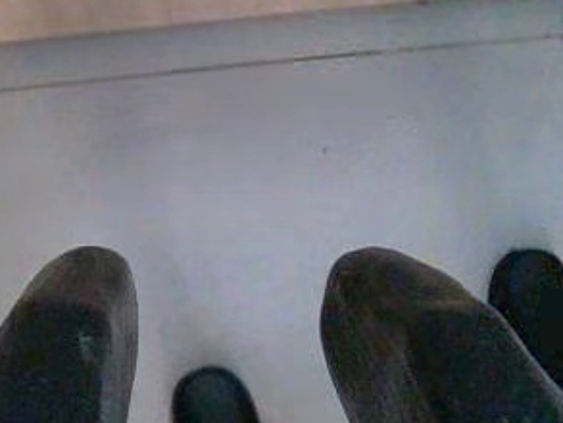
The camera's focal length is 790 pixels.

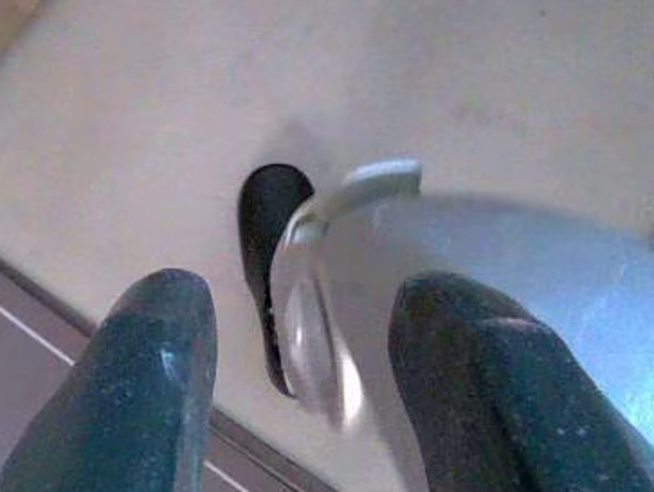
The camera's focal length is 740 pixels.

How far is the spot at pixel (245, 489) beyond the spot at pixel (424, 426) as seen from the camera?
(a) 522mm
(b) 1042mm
(a)

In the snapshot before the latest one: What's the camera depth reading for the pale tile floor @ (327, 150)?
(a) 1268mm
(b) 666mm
(b)

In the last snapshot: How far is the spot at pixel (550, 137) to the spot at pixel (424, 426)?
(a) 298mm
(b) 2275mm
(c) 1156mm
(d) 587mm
(d)

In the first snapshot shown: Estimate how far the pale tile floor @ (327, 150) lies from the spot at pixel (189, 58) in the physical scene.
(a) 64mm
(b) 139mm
(b)

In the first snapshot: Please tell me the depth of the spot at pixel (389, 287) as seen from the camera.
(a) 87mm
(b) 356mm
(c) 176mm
(a)

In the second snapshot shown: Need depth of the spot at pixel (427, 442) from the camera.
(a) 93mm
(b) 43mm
(a)

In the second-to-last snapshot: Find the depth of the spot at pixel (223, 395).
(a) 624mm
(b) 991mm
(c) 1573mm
(a)

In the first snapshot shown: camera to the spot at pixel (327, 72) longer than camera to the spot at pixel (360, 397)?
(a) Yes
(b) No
(a)

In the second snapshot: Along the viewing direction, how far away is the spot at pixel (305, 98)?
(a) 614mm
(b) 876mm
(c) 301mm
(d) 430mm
(a)

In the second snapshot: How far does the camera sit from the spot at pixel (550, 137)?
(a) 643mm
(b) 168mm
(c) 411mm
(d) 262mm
(a)

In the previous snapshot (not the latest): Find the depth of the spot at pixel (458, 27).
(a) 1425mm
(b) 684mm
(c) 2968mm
(b)

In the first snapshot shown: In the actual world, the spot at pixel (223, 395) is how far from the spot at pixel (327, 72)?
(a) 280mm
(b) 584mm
(a)

